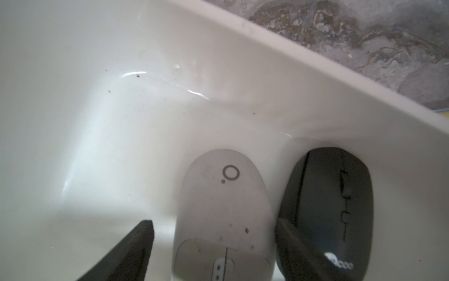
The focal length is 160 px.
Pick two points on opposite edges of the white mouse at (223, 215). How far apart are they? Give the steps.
Physical size: about 5.8 cm
Endpoints: (178, 215), (273, 215)
Size in the image = 273 - 178 = 95 px
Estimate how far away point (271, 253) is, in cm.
8.5
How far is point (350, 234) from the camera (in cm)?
10.2
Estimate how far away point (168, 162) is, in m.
0.124
